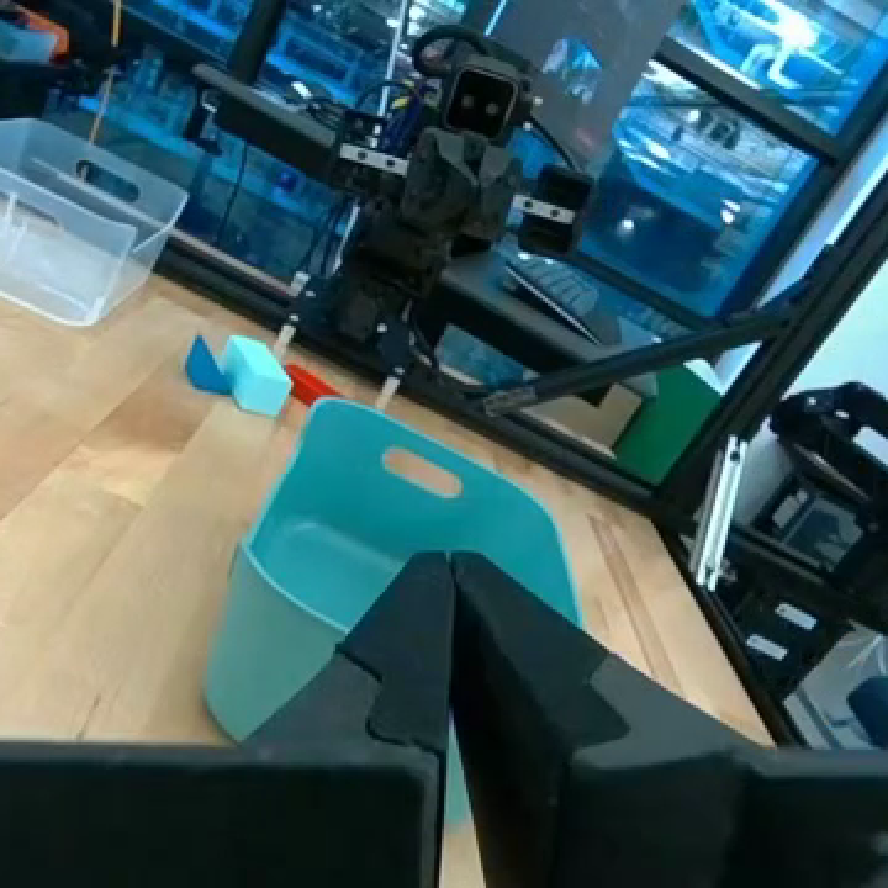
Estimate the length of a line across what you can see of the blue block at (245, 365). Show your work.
Real size ~ 6.7 cm
Edge pixels: (227, 340), (278, 410)
Size in the image = sqrt((278 - 227)**2 + (410 - 340)**2) = 87 px
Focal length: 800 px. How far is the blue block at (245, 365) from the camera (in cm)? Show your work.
Distance from the camera = focal length * real size / size in the image = 800 * 6.7 / 87 = 61.6 cm
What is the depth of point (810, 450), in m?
0.855
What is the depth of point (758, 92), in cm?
336.6
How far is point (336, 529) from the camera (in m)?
0.471
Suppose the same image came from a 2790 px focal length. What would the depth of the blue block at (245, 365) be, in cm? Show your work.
Distance from the camera = focal length * real size / size in the image = 2790 * 6.7 / 87 = 214.9 cm
